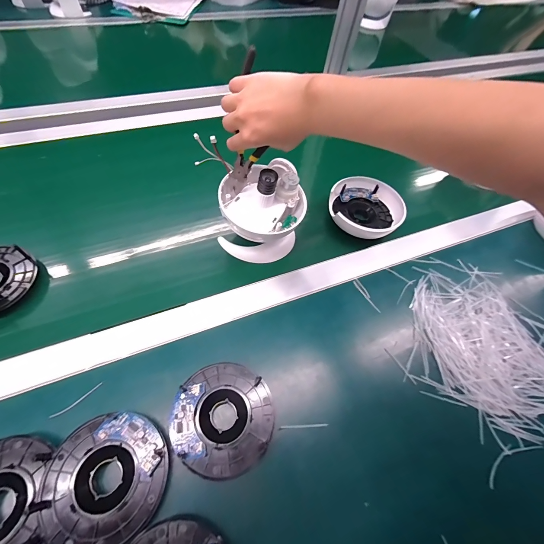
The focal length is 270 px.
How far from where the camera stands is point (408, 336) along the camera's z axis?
369mm

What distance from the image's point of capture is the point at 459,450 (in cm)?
30.9

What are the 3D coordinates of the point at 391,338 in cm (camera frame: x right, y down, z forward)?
(15.4, 8.6, 36.3)

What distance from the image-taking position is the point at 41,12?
0.77 metres

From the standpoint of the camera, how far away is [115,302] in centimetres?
40.7

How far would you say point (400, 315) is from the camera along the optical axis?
1.259 feet

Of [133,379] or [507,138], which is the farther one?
[133,379]

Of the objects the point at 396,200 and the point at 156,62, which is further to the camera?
the point at 156,62

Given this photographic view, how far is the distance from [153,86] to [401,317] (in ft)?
3.66

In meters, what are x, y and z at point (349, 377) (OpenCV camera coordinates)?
(0.090, 0.124, 0.329)

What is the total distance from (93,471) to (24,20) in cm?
122.7

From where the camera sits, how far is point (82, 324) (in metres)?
0.39

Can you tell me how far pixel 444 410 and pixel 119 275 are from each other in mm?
460

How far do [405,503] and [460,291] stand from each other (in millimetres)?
281

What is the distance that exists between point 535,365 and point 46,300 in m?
0.64

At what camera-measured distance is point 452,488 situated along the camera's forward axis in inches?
11.45

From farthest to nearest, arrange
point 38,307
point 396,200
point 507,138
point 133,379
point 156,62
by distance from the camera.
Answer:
point 156,62, point 396,200, point 38,307, point 133,379, point 507,138

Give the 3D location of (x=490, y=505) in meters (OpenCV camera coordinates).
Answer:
(0.214, 0.229, 0.281)

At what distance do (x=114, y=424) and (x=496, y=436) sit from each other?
40.7 cm

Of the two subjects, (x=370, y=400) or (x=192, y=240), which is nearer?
(x=370, y=400)

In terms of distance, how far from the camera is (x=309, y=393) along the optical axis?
31.6 centimetres

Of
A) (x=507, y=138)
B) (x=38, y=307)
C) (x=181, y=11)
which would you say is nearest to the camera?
(x=507, y=138)

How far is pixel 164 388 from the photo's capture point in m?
0.31
